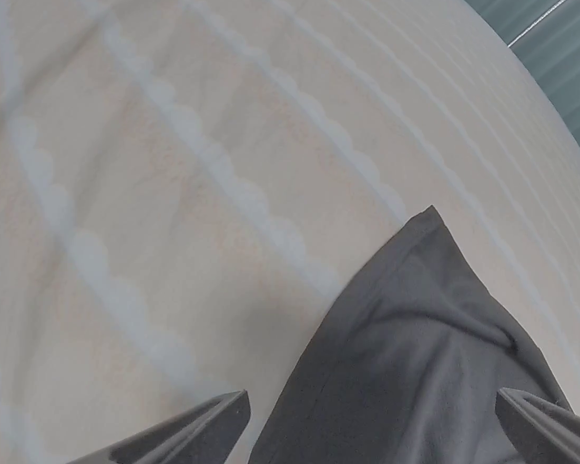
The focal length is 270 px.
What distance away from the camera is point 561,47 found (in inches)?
25.36

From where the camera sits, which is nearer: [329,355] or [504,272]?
[329,355]

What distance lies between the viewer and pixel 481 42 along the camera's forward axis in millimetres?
477

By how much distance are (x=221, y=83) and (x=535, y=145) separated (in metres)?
0.484

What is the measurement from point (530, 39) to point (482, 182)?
1.238 metres

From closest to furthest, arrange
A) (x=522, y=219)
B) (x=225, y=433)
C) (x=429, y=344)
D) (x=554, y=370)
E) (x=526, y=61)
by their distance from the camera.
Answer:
(x=225, y=433)
(x=429, y=344)
(x=554, y=370)
(x=522, y=219)
(x=526, y=61)

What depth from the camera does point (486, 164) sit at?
234 millimetres

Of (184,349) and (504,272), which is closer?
(184,349)

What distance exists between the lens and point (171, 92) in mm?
153

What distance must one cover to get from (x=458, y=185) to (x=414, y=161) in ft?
0.161

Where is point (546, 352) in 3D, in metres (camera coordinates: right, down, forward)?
(0.234, 0.112, 0.164)

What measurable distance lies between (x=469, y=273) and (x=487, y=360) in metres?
0.063

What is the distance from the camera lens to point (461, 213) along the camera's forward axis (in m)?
0.189

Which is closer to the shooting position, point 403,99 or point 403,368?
point 403,368

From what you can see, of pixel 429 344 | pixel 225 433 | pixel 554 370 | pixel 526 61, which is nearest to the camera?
pixel 225 433

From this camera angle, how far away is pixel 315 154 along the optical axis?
0.165 m

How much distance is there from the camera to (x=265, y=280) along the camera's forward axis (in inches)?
5.08

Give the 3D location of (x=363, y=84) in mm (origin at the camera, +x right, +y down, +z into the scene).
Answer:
(55, -126, 211)

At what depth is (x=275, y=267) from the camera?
0.133 meters

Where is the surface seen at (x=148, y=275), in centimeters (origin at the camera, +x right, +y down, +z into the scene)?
(-6.2, 1.7, 11.6)

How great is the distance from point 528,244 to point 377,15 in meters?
0.336

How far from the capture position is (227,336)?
0.115m

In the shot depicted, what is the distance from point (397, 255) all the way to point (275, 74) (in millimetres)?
148
